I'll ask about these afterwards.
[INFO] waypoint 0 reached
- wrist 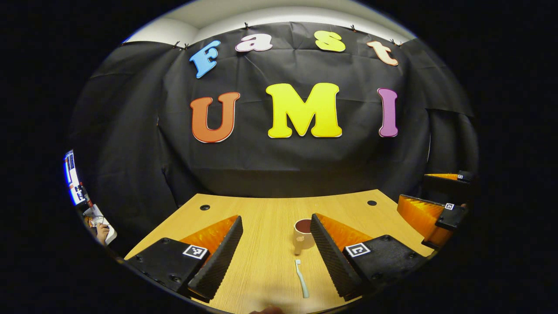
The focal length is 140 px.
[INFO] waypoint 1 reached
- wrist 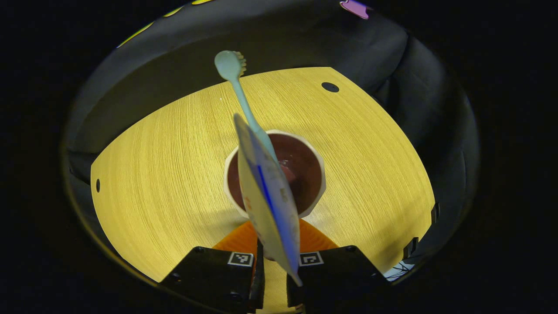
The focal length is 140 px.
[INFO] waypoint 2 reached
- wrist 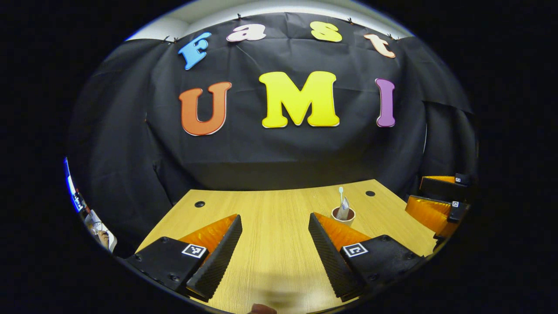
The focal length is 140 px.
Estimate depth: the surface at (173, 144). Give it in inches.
~15.8 inches
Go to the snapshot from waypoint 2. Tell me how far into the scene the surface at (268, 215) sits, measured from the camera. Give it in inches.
~15.7 inches
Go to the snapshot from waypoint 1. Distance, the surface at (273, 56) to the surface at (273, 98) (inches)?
~6.4 inches
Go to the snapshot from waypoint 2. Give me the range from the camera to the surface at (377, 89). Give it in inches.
~12.6 inches
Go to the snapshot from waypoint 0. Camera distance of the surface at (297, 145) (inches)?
~27.8 inches
